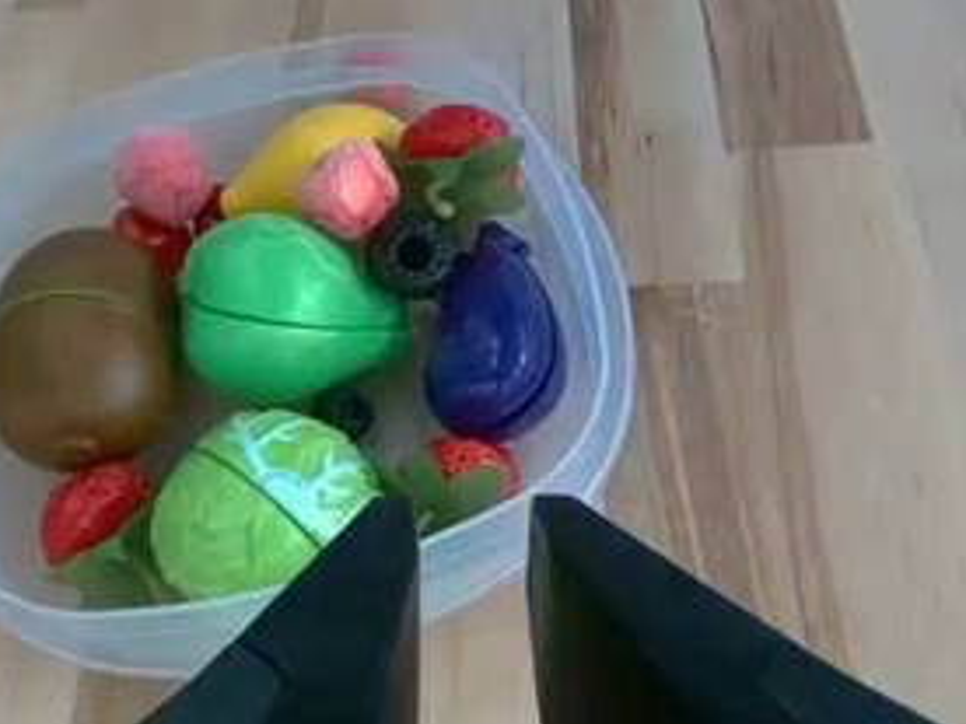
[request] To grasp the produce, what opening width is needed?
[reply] 5.8 centimetres.
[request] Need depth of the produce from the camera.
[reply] 28.1 centimetres.
